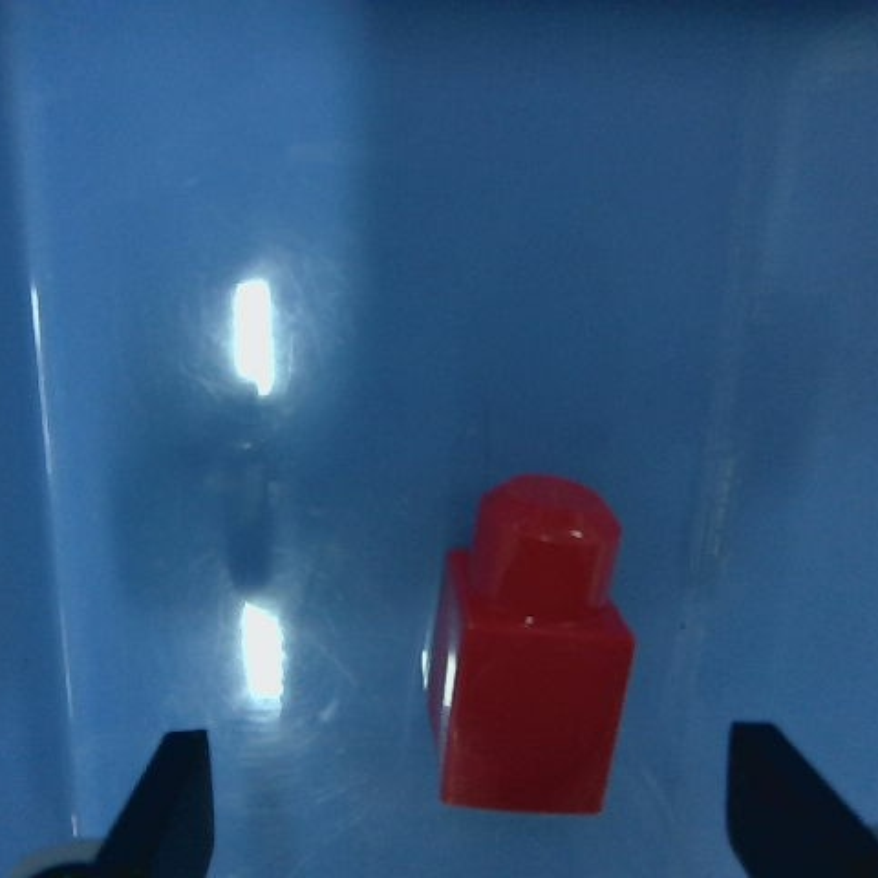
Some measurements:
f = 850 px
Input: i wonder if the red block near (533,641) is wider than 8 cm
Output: no
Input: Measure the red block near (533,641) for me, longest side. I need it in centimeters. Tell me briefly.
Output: Around 6.3 cm long.
